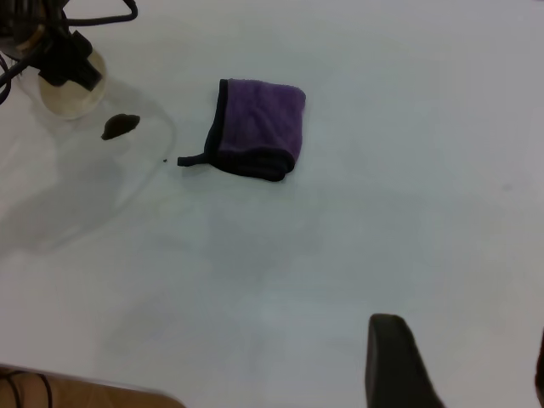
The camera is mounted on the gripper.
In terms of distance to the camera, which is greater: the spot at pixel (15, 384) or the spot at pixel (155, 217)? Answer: spot at pixel (155, 217)
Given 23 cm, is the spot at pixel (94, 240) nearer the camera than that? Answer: nope
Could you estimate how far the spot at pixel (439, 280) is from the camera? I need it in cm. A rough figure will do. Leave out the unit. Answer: 50
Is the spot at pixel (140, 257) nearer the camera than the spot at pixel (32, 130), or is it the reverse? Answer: spot at pixel (140, 257)
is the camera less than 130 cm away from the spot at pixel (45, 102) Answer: yep
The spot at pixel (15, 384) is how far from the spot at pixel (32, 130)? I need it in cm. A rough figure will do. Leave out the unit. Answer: 29
